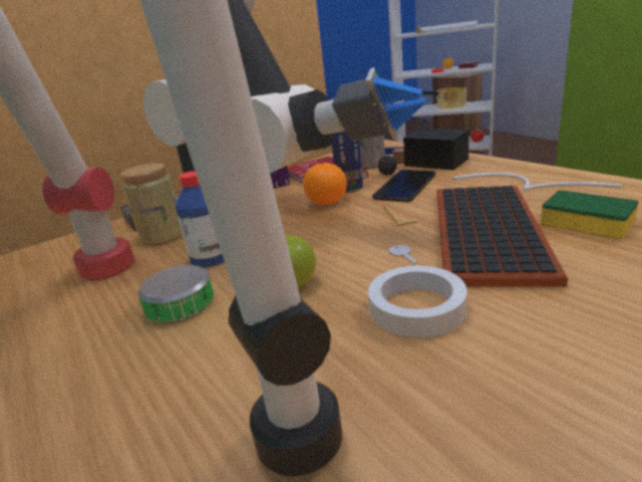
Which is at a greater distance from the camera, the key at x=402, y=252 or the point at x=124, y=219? The point at x=124, y=219 is farther.
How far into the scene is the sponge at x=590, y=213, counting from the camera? That's 584 millimetres.
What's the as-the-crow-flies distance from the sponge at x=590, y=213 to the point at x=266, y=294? Roughly 500 millimetres in a straight line.
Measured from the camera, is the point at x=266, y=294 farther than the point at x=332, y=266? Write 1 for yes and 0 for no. 0
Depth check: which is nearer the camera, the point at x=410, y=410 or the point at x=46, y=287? Pretty sure it's the point at x=410, y=410.
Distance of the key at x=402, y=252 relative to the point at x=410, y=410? The distance is about 273 millimetres.
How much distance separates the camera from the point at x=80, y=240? Its depth is about 641 millimetres.
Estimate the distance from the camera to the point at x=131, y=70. Around 1035 millimetres.
